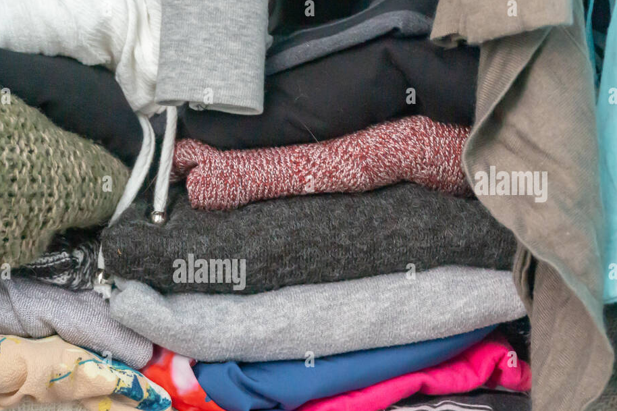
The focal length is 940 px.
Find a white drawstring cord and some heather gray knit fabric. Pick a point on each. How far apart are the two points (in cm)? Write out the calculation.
White drawstring cord: pixel (138, 183), depth ≈ 67.1 cm
Heather gray knit fabric: pixel (319, 315), depth ≈ 63.6 cm
Gap in the image plane ≈ 15.6 cm
Depth gap = 67.1 − 63.6 = 3.5 cm
Straight-line distance = √(gap in the image plane² + depth gap²) = √(15.6² + 3.5²) = 16.0 cm
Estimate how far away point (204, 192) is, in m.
0.66
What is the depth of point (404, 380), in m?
0.67
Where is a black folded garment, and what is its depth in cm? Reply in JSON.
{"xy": [306, 239], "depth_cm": 64.0}
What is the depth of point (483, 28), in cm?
54.5
